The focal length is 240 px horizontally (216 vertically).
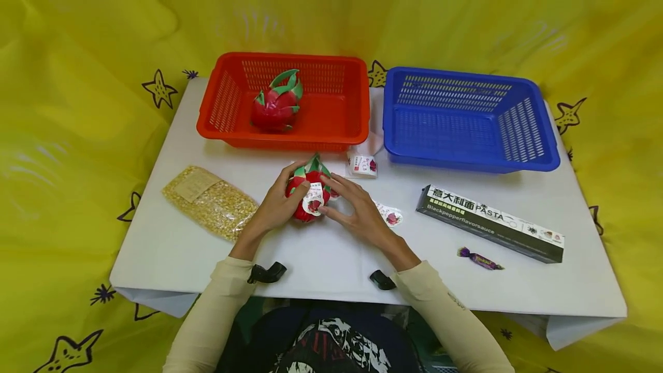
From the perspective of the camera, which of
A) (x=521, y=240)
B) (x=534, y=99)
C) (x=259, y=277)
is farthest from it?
(x=534, y=99)

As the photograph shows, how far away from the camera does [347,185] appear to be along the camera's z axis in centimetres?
48.4

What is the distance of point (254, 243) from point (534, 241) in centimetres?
53.4

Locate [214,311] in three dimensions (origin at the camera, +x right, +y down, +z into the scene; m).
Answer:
(-0.168, 0.205, 0.364)

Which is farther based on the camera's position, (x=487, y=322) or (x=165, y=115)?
(x=487, y=322)

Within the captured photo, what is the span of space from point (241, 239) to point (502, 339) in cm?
89.1

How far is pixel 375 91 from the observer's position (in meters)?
0.666

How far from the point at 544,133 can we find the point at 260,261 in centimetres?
64.5

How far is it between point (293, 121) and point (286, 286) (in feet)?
1.351

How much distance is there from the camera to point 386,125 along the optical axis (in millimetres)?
506

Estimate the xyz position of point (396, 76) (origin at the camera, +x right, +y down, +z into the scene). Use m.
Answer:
(0.157, -0.277, 0.554)

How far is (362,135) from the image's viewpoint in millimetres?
500

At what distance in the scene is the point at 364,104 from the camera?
1.719ft

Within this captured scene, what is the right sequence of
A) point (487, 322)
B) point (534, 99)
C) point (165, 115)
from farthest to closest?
point (487, 322), point (165, 115), point (534, 99)

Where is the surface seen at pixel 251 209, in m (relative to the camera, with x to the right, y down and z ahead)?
(-0.158, 0.052, 0.506)

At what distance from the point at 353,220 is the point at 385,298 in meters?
0.182

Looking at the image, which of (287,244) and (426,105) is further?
(426,105)

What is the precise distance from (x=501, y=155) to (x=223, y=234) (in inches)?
25.76

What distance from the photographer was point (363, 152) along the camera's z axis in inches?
23.21

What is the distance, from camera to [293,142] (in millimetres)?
546

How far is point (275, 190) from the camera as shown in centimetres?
45.1

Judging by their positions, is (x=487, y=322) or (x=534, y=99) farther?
(x=487, y=322)

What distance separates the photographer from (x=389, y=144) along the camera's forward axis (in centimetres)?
49.1
